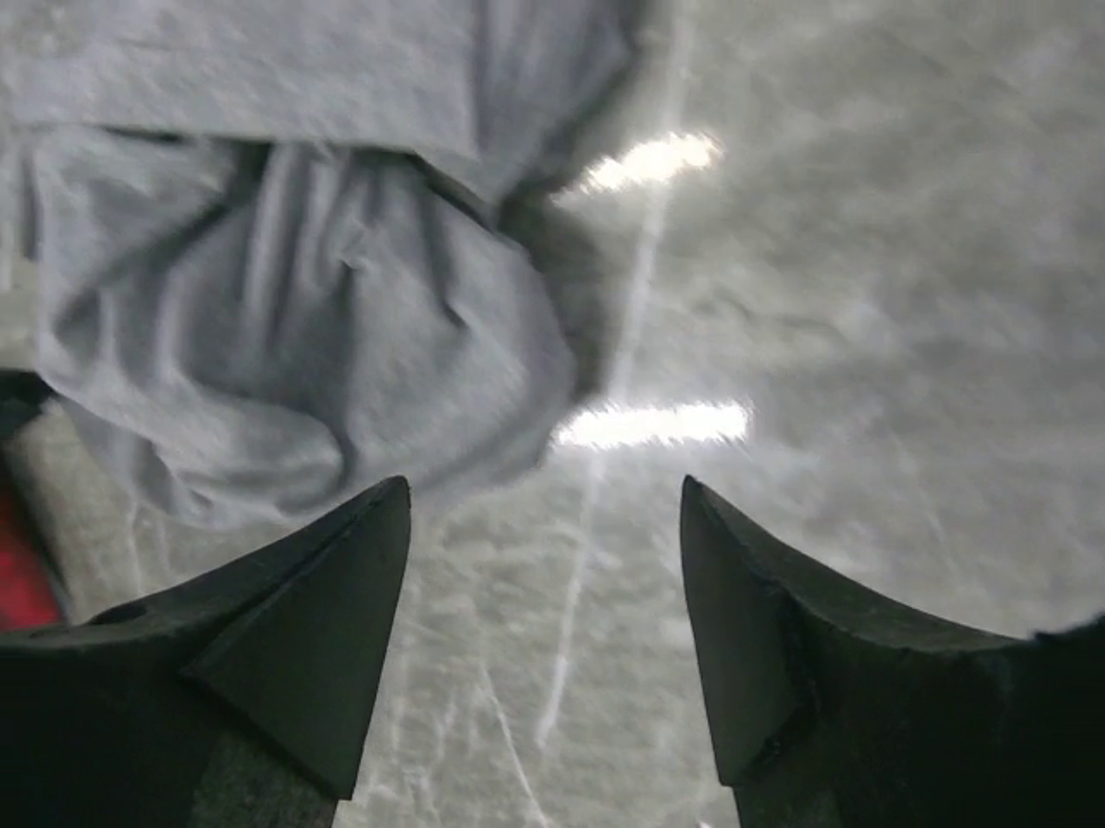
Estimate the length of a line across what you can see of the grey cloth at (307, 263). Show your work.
Real size ≈ 13.3 cm
Edges: (40, 263), (529, 263)
Size in pixels = 529 − 40 = 489 px
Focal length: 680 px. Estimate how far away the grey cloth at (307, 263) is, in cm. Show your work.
Distance = focal length × real size ÷ size in pixels = 680 × 13.3 ÷ 489 = 18.5 cm
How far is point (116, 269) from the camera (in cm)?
18.0
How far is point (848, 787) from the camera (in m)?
0.065
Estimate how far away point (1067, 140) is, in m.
0.173
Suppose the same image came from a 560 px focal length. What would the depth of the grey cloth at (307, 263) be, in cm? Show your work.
Distance = focal length × real size ÷ size in pixels = 560 × 13.3 ÷ 489 = 15.2 cm
